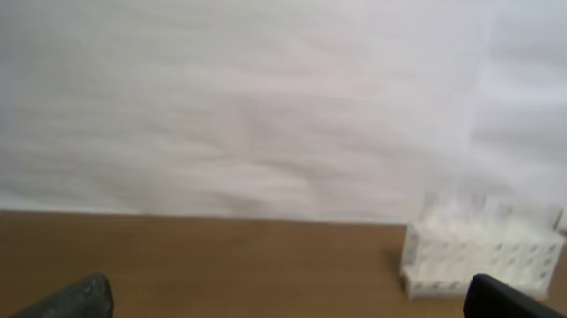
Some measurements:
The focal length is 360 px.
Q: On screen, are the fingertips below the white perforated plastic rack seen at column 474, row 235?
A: Yes.
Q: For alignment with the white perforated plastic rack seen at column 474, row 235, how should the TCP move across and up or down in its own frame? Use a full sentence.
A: It's 21.2 cm right and 20.3 cm down in the gripper's frame.
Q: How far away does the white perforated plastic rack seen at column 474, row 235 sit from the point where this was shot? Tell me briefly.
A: Roughly 44.3 cm from the viewpoint.
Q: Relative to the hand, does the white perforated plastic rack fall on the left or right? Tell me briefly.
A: The answer is right.
